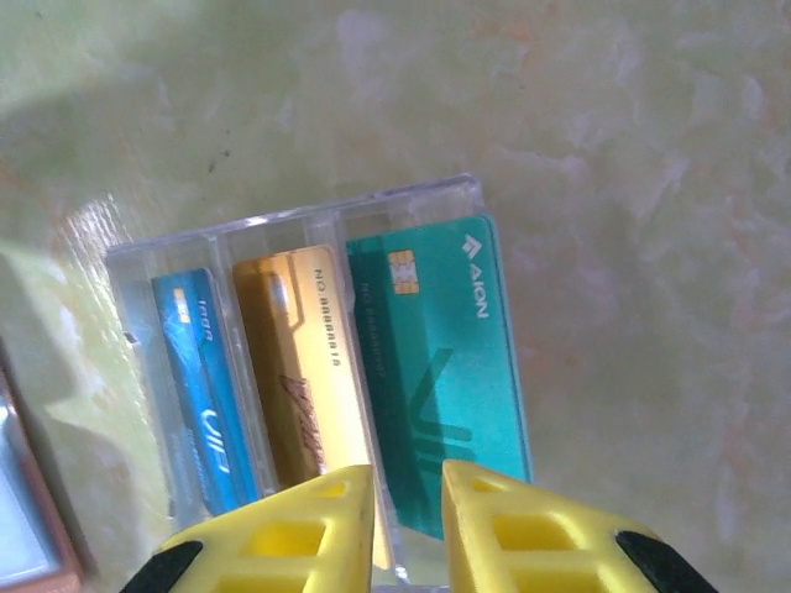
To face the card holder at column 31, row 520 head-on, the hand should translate 140mm left and 80mm down.
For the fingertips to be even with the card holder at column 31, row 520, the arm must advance 59mm.
